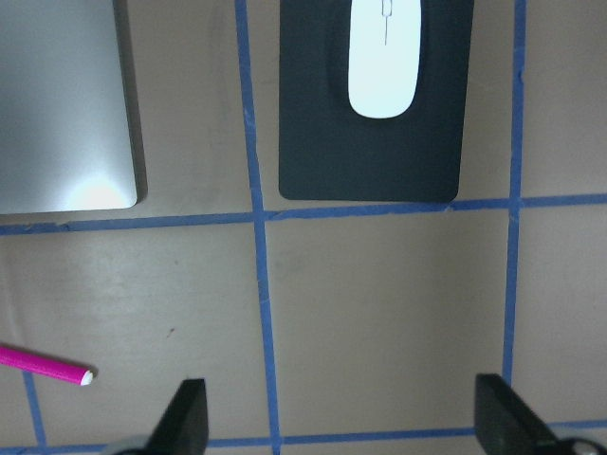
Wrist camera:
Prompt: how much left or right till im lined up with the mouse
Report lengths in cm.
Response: Right: 5.2 cm

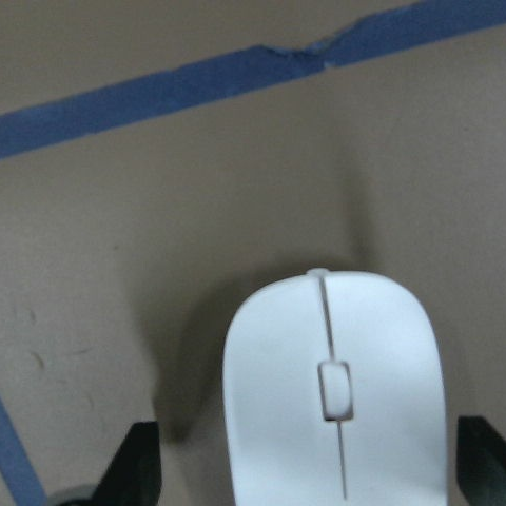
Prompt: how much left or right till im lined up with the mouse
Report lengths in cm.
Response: Right: 0.5 cm

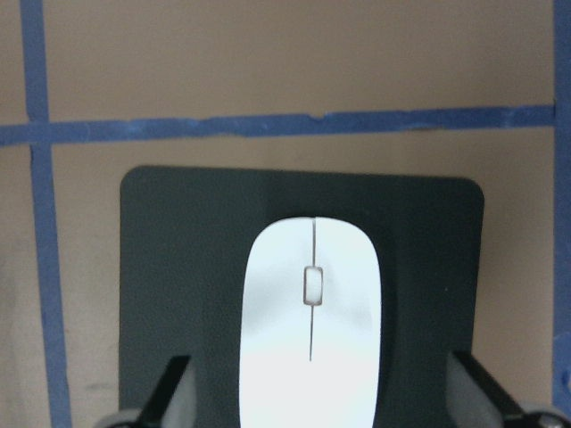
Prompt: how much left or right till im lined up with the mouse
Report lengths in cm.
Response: Left: 0.3 cm

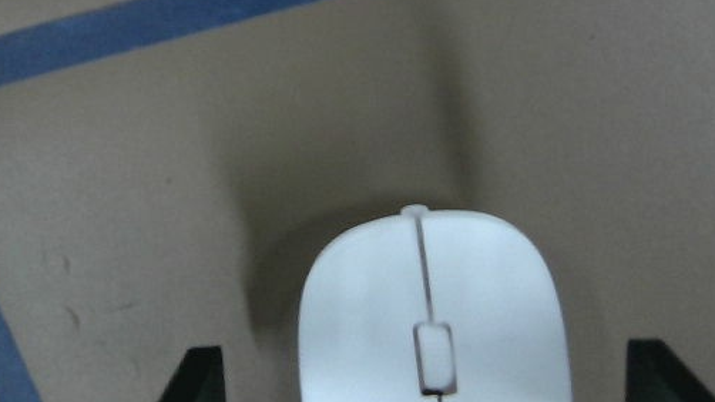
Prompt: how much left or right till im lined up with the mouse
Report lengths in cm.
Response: Right: 0.1 cm

